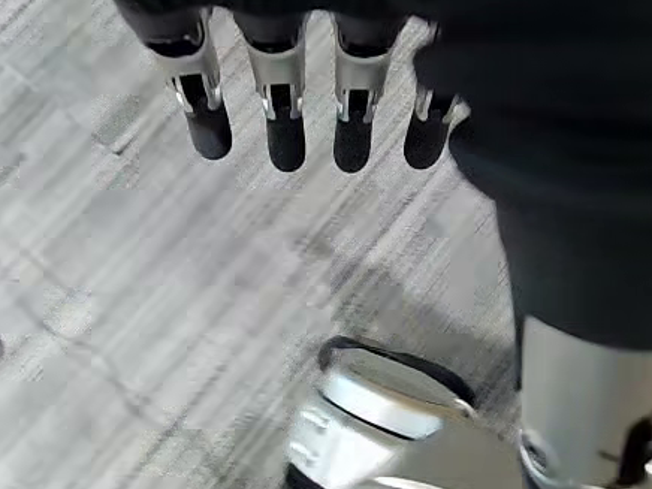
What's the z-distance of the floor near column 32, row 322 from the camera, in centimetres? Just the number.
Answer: 58.7
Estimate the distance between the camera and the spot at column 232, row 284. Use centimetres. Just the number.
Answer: 57.5
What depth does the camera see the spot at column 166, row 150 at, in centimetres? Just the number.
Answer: 63.6
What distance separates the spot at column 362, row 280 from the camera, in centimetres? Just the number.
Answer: 55.9
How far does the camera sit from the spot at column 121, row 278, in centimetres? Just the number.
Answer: 59.2
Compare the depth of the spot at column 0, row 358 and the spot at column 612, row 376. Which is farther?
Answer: spot at column 0, row 358
